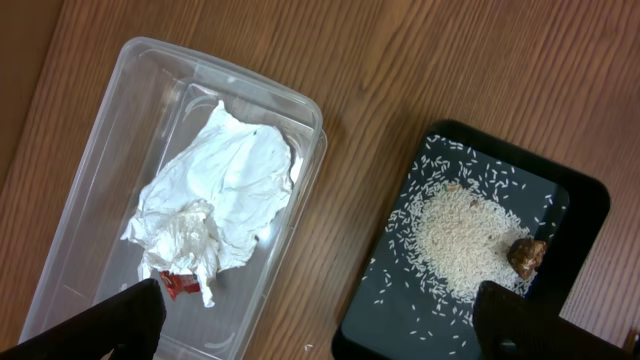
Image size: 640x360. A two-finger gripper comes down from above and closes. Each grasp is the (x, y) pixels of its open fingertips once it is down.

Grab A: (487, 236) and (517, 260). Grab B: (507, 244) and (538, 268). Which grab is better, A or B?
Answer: B

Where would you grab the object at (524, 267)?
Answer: [[507, 243], [539, 267]]

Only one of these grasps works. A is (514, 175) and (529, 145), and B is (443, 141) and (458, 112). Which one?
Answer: A

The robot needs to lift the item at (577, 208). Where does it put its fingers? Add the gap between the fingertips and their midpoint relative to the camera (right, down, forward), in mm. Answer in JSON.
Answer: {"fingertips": [[507, 171], [520, 142]], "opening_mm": 34, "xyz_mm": [209, -23, 342]}

